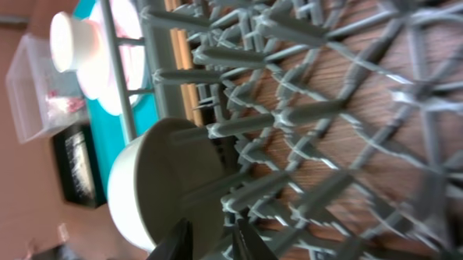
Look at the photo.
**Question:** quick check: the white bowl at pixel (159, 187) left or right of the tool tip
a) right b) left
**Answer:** b

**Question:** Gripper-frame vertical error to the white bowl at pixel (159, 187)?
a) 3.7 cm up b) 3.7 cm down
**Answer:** b

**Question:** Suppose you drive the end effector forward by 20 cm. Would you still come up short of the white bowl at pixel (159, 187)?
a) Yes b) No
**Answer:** b

